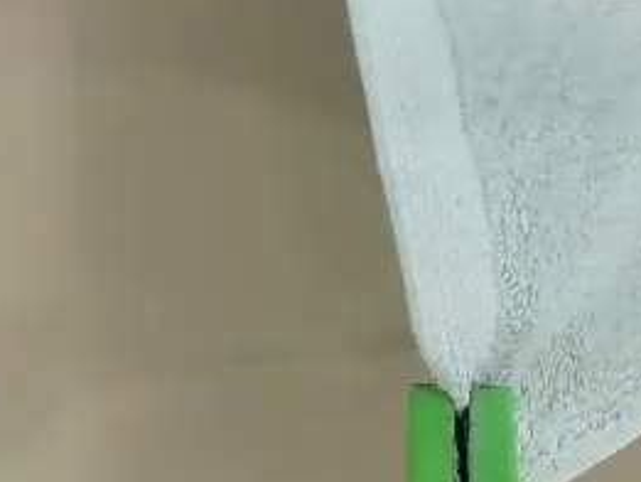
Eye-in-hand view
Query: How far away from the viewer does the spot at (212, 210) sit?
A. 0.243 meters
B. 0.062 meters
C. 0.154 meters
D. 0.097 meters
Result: A.
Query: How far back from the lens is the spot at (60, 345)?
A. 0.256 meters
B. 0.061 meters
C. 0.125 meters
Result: A.
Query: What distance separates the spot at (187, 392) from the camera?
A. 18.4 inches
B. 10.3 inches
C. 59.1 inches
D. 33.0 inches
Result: B.
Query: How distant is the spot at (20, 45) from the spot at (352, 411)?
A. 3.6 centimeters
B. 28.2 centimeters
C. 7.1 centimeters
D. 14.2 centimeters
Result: D.
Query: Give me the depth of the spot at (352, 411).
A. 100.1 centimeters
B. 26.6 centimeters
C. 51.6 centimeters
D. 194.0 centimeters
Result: B.
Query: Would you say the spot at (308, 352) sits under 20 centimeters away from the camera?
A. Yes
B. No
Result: B.
